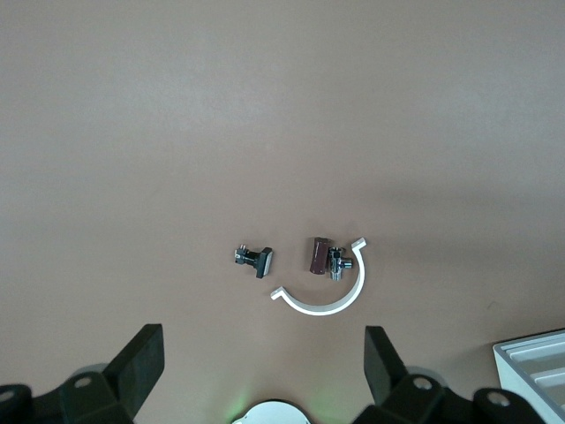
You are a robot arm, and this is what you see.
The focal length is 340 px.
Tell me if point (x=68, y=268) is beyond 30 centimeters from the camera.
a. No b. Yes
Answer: b.
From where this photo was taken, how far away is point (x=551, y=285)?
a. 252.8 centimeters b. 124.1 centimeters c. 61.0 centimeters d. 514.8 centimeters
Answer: c.
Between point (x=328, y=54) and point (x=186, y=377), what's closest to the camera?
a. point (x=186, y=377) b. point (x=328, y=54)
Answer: b.
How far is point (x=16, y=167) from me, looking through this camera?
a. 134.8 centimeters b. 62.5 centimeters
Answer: b.
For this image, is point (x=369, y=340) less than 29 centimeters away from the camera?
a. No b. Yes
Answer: b.
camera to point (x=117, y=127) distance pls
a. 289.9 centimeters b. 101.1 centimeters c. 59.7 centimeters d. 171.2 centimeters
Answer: c.
